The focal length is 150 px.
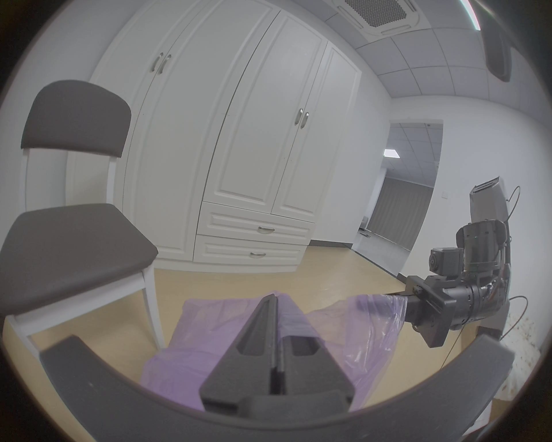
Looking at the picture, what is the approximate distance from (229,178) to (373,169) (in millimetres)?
2372

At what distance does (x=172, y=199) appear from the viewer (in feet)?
2.06

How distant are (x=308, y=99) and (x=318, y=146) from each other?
0.30 metres

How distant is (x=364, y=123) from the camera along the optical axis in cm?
168.9

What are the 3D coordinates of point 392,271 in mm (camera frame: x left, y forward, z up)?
(-1830, 1888, -786)

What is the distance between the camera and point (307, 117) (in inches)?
30.40

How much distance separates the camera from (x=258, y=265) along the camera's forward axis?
1.01 metres

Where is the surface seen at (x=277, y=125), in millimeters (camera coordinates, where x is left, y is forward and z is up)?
(-8, 721, 516)

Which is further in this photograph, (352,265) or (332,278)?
(352,265)

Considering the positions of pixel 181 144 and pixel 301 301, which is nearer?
pixel 181 144

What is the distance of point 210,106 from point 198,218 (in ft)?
1.80

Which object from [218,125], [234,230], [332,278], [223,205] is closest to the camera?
[218,125]

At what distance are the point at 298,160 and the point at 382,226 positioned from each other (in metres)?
5.64

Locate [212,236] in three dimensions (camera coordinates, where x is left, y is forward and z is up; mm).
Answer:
(352, 784, -82)

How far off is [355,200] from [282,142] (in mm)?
1806

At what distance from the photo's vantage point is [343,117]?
0.88 m

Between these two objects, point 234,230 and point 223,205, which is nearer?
point 223,205

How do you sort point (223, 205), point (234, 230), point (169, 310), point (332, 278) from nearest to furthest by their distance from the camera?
point (169, 310) → point (223, 205) → point (234, 230) → point (332, 278)

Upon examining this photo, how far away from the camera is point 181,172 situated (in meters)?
0.60

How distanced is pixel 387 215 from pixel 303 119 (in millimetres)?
5796

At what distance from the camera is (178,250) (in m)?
0.72

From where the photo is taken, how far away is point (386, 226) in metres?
4.77

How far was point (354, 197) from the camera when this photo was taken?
6.831 ft
